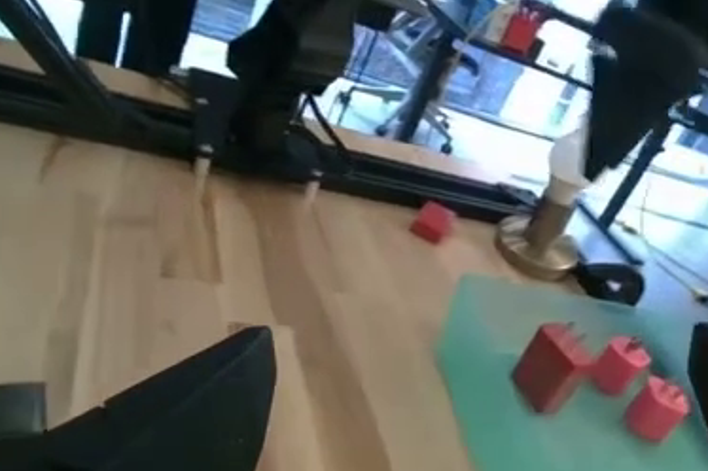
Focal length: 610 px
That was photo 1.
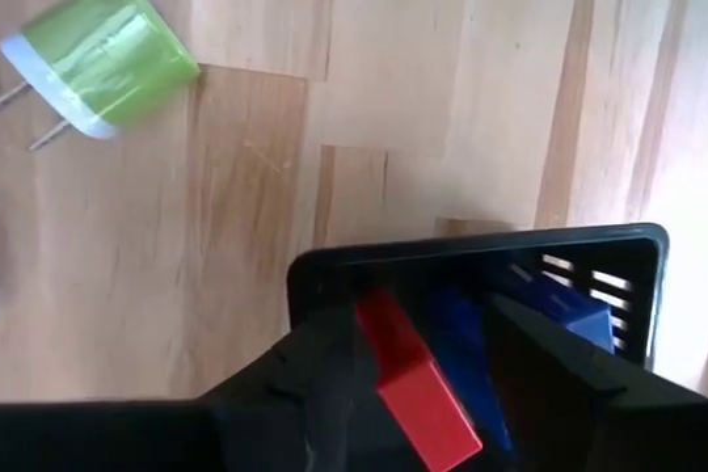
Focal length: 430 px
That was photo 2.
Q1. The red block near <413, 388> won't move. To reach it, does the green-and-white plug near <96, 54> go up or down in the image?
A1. Down

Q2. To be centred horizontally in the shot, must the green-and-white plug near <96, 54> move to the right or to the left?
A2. Right

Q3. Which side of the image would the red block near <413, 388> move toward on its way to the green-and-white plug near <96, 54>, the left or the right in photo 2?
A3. Left

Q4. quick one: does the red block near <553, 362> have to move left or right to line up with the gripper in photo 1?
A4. Left

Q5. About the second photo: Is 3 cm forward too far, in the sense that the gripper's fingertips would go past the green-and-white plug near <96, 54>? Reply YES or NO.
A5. YES

